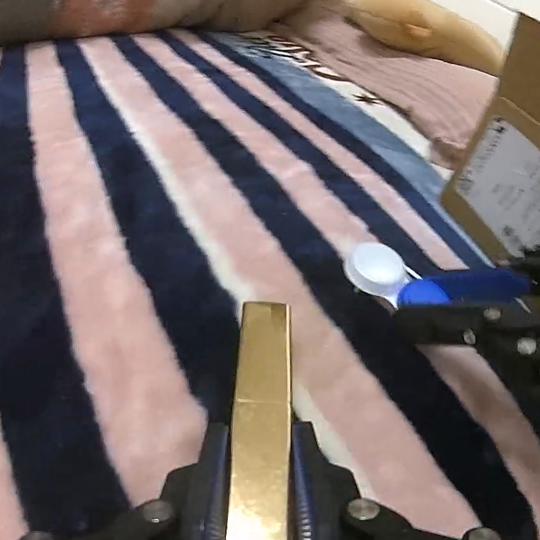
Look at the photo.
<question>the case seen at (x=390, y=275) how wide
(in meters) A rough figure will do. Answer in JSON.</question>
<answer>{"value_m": 0.03}</answer>
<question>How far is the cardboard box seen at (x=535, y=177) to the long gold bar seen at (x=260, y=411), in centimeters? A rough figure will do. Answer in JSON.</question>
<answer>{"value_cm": 24}</answer>
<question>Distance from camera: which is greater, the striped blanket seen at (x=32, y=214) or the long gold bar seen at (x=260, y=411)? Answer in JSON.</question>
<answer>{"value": "striped blanket"}</answer>
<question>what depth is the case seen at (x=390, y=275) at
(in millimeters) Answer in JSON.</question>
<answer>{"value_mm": 183}</answer>
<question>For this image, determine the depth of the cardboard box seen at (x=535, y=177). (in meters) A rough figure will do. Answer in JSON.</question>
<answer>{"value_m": 0.20}</answer>
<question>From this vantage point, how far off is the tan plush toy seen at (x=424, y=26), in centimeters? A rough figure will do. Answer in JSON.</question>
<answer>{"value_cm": 38}</answer>
